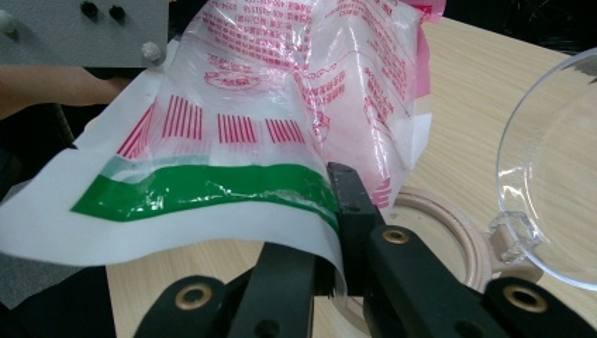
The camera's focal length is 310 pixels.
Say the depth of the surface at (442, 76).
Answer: 406 millimetres
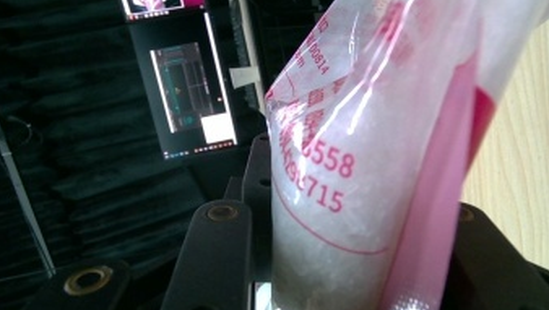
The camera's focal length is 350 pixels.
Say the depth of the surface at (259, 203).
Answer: 88 millimetres
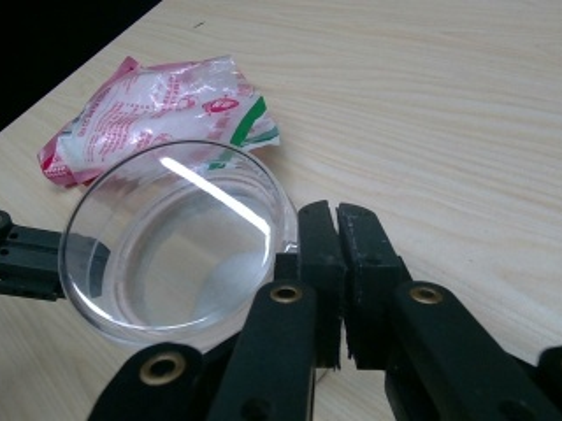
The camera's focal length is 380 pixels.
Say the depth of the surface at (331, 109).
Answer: 301 millimetres
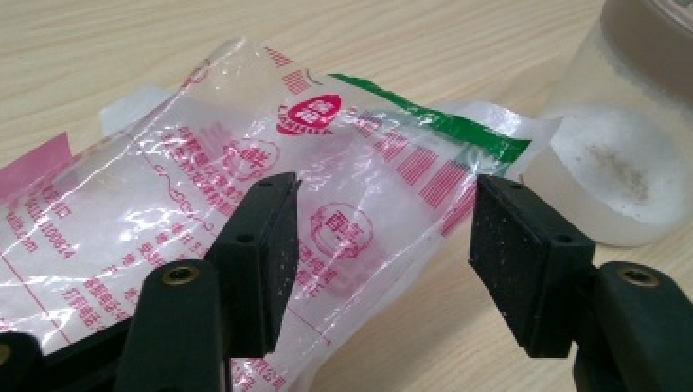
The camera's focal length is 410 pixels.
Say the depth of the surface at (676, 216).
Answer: 162 millimetres
